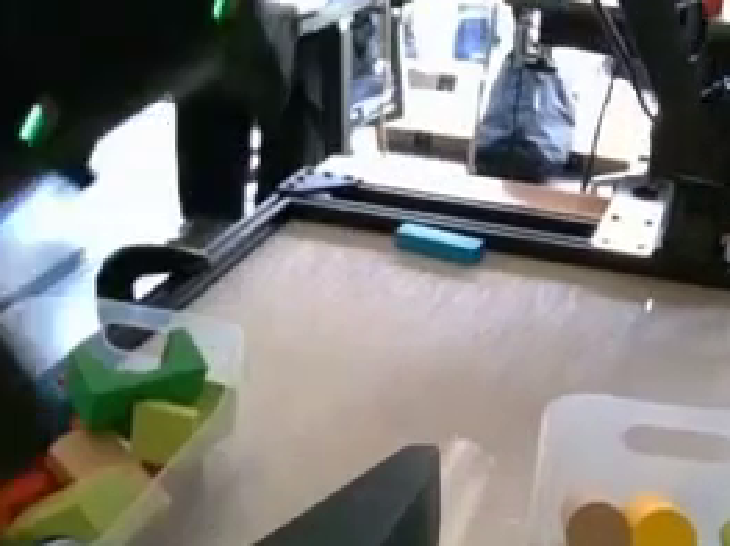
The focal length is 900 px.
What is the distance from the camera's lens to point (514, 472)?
51.2 centimetres

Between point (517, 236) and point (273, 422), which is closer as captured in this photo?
point (273, 422)

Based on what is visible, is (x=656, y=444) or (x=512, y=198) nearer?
(x=656, y=444)

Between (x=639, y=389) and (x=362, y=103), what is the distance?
2.20 m

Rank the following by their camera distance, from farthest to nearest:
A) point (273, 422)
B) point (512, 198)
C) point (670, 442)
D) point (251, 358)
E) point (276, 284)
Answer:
point (512, 198) → point (276, 284) → point (251, 358) → point (273, 422) → point (670, 442)

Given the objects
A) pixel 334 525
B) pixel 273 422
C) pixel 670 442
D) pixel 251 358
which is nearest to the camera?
pixel 334 525

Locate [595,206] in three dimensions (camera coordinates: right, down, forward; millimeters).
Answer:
(220, -63, 842)

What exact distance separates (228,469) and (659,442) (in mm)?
241

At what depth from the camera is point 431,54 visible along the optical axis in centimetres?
357.0

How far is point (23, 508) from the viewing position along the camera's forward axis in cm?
43.5

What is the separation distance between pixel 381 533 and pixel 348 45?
8.089ft

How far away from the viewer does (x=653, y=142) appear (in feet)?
2.20

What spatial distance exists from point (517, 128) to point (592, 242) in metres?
2.32

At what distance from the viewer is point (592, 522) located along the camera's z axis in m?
0.39

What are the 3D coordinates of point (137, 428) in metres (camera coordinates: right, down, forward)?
(-0.110, 0.077, 0.456)

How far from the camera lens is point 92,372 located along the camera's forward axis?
1.504 feet

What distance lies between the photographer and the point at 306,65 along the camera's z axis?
2.46 m

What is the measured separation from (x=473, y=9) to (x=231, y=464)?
10.350 ft

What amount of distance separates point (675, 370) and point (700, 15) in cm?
23.8

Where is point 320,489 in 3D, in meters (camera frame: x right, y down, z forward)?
(-0.024, 0.121, 0.504)

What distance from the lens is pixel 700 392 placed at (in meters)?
0.58

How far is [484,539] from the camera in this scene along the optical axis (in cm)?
46.5
